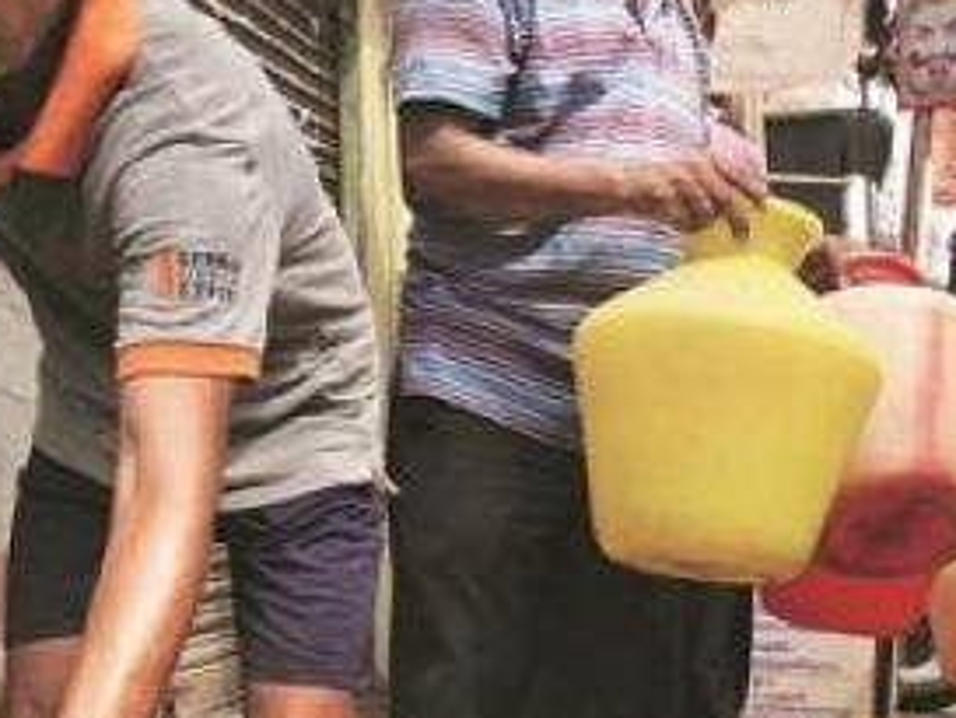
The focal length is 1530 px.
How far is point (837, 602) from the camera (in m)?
3.25
